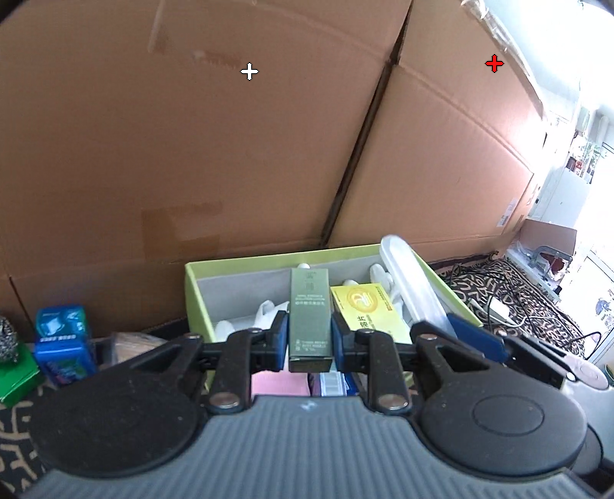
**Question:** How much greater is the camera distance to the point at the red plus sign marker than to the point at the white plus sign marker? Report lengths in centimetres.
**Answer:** 11 cm

